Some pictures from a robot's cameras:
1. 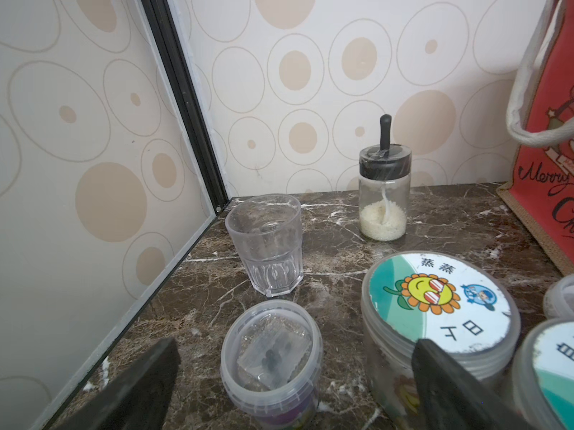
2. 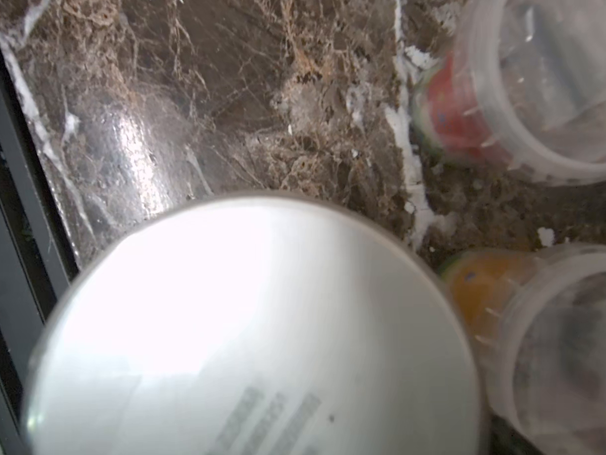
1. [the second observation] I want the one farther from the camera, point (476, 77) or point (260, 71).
point (260, 71)
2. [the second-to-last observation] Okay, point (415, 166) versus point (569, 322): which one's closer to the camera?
point (569, 322)
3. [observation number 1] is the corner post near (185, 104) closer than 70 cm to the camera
Yes
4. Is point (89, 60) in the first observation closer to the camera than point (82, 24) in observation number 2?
No
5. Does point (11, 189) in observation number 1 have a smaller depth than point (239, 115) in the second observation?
No
